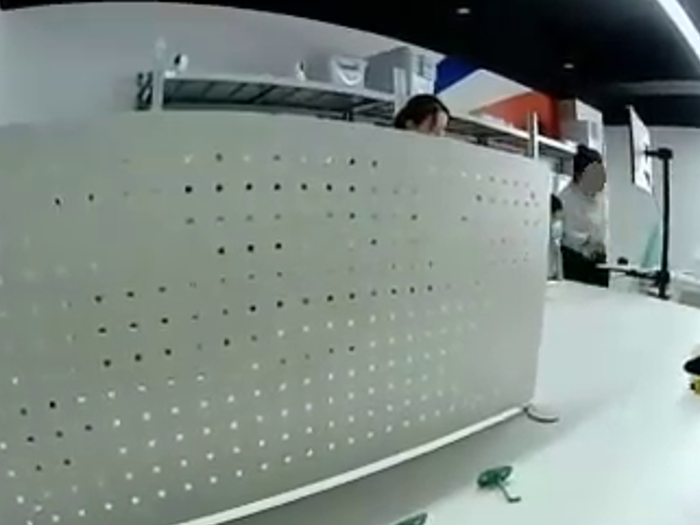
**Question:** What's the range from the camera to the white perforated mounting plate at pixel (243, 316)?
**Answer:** Around 38.2 centimetres.

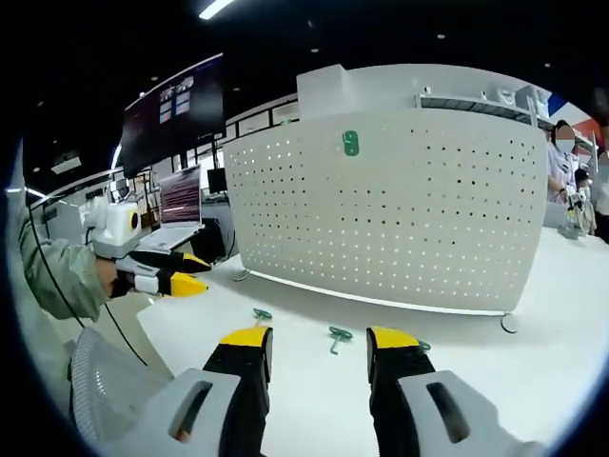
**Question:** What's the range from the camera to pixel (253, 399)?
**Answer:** Around 5.0 centimetres.

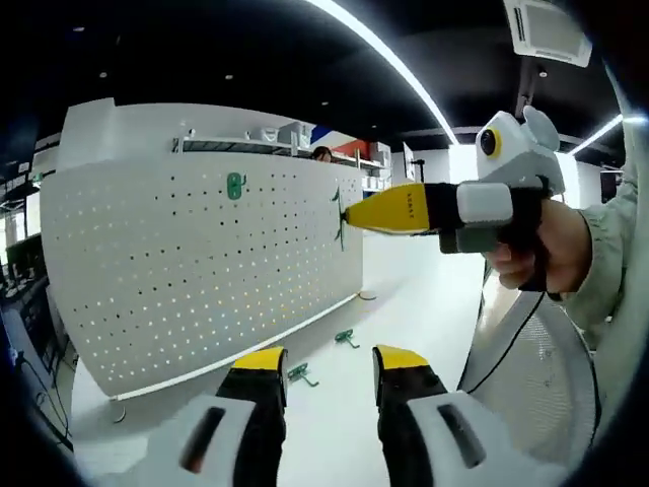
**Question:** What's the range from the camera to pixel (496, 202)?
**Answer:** Around 8.5 centimetres.

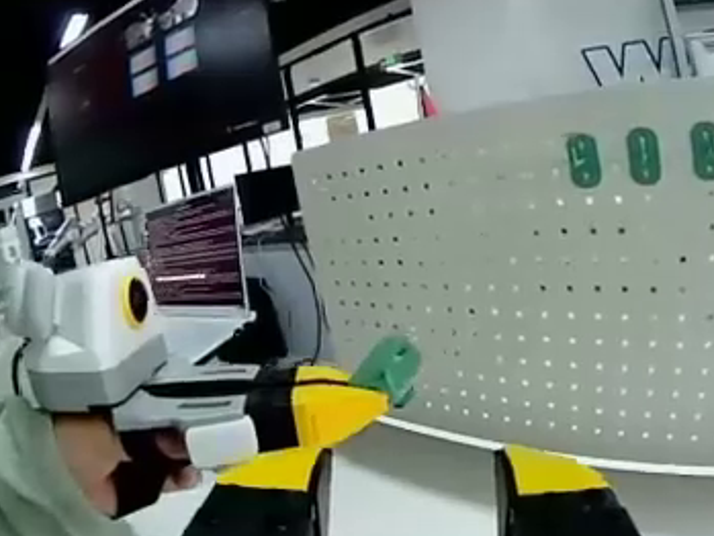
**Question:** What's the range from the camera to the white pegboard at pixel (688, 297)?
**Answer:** Around 27.4 centimetres.

